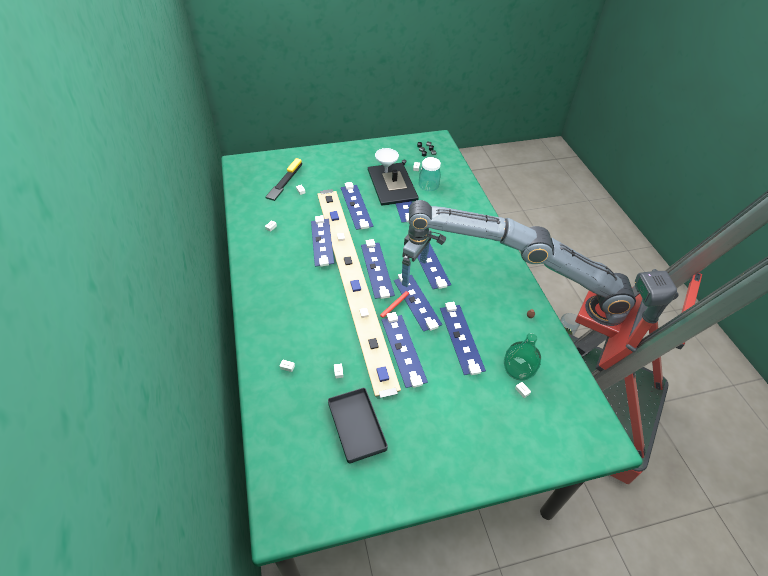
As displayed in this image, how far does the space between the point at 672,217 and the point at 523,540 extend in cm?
210.8

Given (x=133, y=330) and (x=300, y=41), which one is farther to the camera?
(x=300, y=41)

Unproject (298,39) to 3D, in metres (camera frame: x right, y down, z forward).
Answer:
(-0.508, -1.476, 3.053)

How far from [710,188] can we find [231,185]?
2.518m

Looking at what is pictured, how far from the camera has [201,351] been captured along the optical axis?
156.3 centimetres

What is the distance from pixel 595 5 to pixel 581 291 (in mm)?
1904

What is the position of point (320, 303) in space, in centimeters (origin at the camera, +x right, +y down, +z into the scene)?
(-24.2, 5.9, 196.2)

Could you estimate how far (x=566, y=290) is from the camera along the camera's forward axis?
303.0cm

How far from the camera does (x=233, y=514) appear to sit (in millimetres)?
1631

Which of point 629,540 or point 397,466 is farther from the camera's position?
point 629,540

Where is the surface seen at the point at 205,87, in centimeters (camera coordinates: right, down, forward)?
(-108.6, -122.0, 312.8)

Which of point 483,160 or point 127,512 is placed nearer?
point 127,512

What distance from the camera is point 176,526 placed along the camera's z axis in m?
1.000

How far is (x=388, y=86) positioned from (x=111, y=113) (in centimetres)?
264.1

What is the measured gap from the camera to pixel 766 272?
4.480 ft

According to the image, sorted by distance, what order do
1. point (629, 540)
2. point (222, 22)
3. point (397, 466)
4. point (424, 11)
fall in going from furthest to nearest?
point (424, 11)
point (222, 22)
point (629, 540)
point (397, 466)

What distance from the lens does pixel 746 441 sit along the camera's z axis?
7.995ft

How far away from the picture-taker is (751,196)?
256.0 cm

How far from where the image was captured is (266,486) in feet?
4.942

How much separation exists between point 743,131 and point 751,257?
0.630 metres

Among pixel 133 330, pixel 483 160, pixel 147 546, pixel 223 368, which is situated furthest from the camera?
pixel 483 160

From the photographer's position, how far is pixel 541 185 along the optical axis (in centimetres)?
367.9

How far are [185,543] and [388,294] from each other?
1.136m
